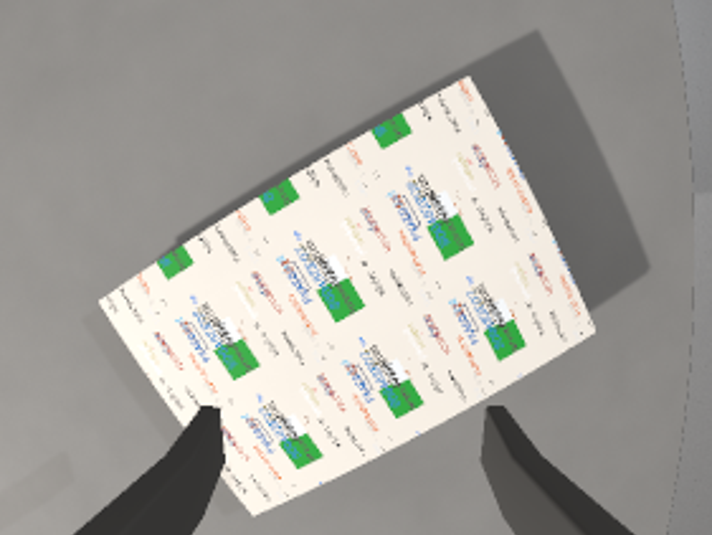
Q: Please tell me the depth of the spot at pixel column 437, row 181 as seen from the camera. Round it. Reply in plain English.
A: The camera is 9 inches from the spot at pixel column 437, row 181.
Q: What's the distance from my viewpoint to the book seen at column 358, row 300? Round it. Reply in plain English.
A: 9 inches.
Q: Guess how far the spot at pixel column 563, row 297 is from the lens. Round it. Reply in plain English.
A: 9 inches, roughly.
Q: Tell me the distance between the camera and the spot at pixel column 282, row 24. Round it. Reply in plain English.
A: It's roughly 9 inches from the lens.
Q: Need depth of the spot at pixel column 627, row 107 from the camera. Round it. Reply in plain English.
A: Looks like 9 inches.
